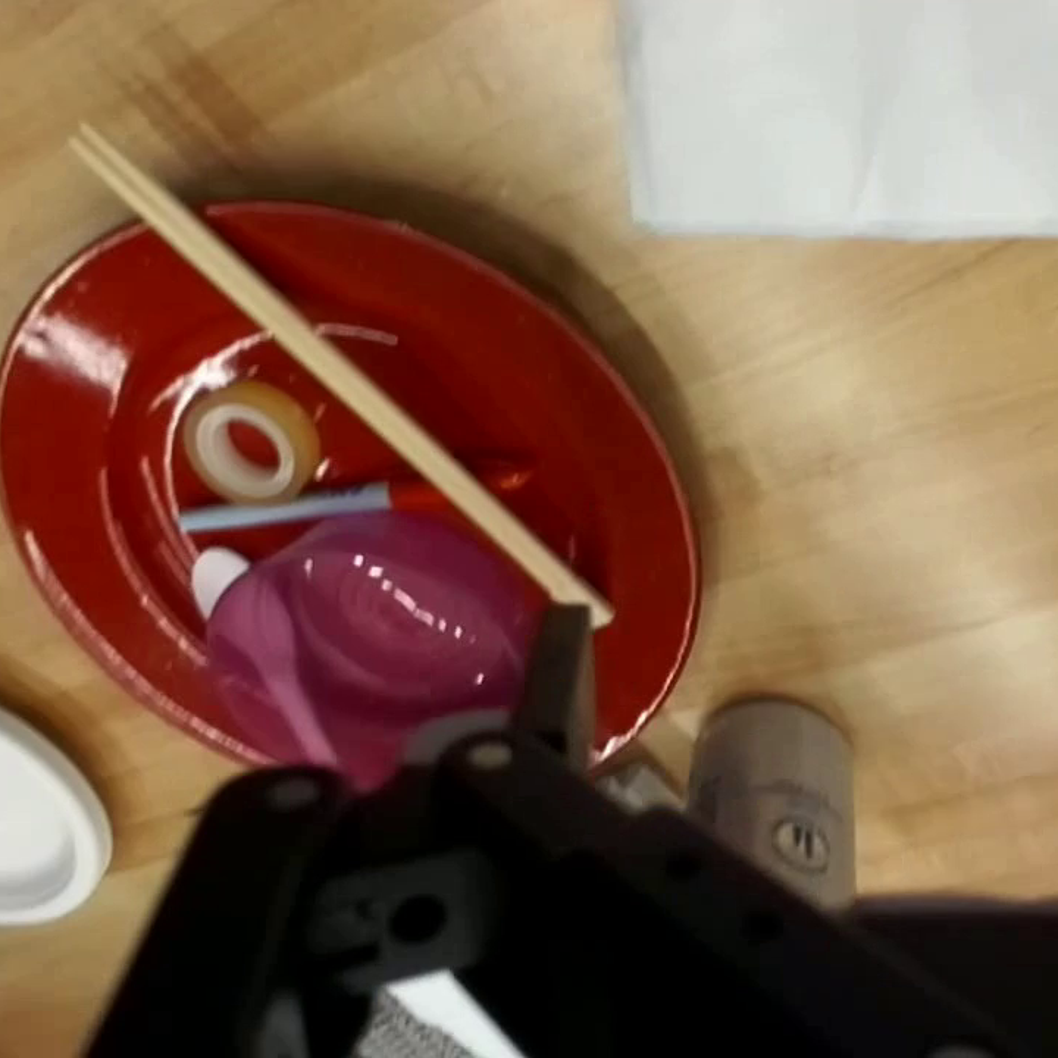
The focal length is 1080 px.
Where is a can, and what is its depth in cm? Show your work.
Position in the image: (772, 794)
Edges: (688, 801), (854, 801)
Size in pixels = 854 − 688 = 166 px
Physical size ≈ 6.2 cm
Depth = focal length × physical size ÷ size in pixels = 1080 × 6.2 ÷ 166 = 40.3 cm
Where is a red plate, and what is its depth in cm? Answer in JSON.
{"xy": [528, 384], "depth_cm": 35.7}
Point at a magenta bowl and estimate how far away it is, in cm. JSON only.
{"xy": [409, 619], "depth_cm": 42.0}
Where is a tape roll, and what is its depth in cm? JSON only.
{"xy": [293, 425], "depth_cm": 37.8}
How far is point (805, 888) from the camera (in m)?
0.36
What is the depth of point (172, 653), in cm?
43.3
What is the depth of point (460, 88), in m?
0.32
